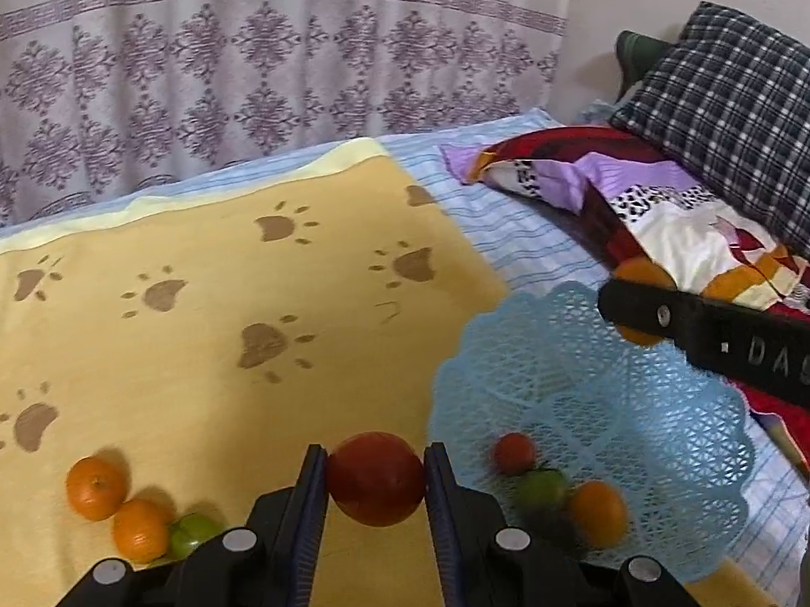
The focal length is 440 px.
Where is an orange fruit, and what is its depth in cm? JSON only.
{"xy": [97, 484], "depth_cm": 20.4}
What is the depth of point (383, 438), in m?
0.120
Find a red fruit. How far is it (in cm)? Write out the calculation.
Position in the image: (374, 477)
Edges: (345, 441), (407, 517)
Apparent span = √((407 − 345)² + (517 − 441)²) = 98 px
Physical span ≈ 2.7 cm
Distance = focal length × physical span ÷ apparent span = 440 × 2.7 ÷ 98 = 12.1 cm
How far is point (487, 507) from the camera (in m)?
0.089
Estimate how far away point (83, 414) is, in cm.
25.7
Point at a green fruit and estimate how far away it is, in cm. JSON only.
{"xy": [192, 528], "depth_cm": 20.0}
